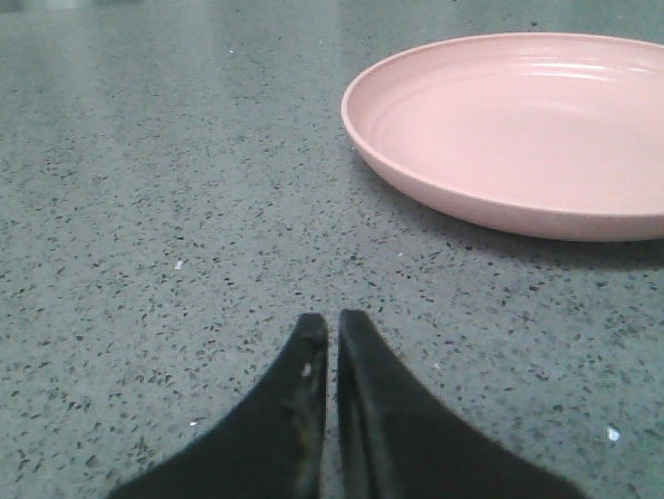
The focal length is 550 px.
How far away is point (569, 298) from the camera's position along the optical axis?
0.19 m

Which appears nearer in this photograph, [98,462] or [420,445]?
[420,445]

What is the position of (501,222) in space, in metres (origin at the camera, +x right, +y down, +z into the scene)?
(0.063, -0.010, 0.204)

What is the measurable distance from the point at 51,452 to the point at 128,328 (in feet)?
0.15

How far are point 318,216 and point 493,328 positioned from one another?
0.301 feet

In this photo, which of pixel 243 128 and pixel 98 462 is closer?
pixel 98 462

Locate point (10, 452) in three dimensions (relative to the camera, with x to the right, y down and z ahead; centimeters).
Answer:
(-8.8, 5.6, 15.5)

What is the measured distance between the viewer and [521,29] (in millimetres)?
446

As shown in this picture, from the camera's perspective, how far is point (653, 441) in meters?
0.15

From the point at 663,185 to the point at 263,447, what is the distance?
0.772ft

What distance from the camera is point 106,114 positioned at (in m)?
0.34

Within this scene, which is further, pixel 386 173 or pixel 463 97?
pixel 463 97

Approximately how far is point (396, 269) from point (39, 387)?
125 millimetres

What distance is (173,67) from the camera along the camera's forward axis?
1.346 ft

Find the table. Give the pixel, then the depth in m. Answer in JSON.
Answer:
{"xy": [140, 199], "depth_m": 0.259}

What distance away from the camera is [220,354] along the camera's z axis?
0.18m

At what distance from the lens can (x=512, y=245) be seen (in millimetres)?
218

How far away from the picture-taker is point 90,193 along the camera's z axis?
10.42 inches

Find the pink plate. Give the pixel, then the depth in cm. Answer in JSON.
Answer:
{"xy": [530, 132], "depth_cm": 28.5}
